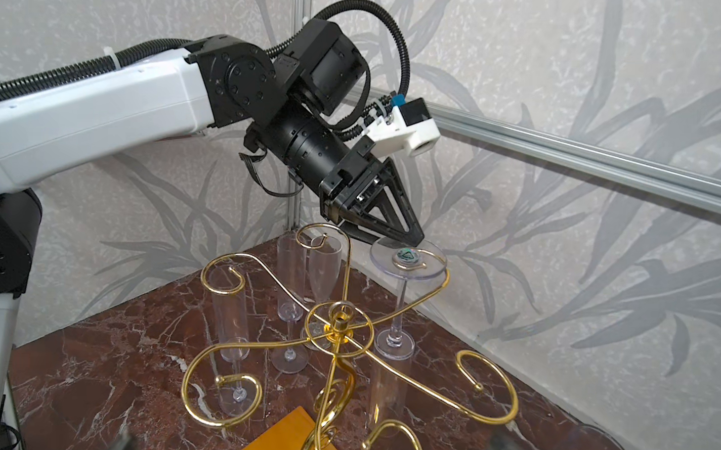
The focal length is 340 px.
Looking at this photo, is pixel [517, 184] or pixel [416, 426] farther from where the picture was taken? I think pixel [517, 184].
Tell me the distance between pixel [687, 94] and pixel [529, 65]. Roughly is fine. It comes to 18 cm.
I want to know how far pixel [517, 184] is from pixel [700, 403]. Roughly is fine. Just about 39 cm.
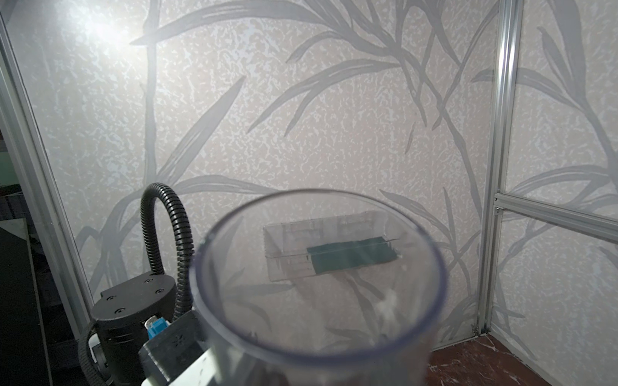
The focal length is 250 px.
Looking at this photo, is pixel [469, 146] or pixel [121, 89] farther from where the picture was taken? I think pixel [469, 146].
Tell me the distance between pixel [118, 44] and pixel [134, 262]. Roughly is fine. It comes to 41 cm.
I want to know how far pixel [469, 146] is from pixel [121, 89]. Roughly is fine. Just about 81 cm.
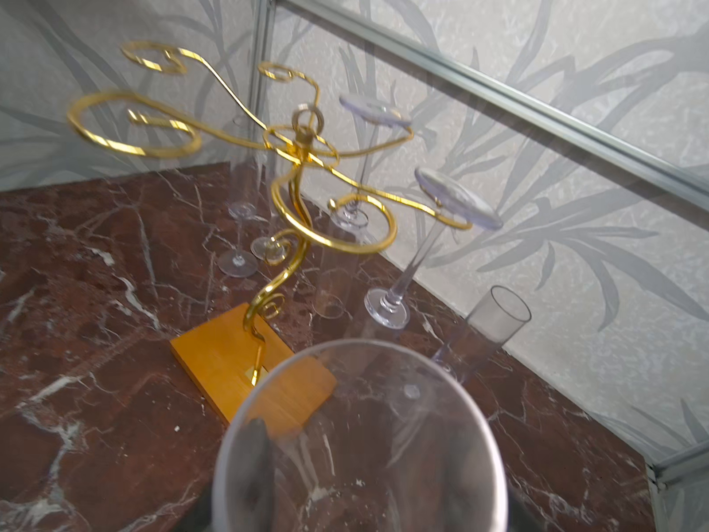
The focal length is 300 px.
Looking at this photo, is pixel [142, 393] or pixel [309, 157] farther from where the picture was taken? I think pixel [142, 393].
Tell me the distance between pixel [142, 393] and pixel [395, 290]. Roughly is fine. It comes to 33 cm.
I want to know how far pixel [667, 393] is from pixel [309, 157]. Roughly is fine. Just about 74 cm.
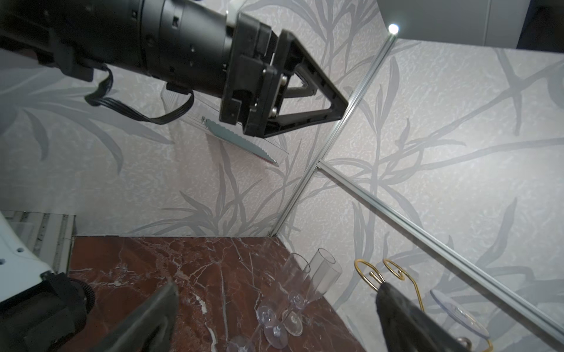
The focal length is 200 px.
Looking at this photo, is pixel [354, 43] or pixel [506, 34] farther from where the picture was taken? I think pixel [506, 34].
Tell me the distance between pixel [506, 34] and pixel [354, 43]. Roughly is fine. It comes to 211 cm.
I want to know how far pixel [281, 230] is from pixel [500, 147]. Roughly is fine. Just about 81 cm.
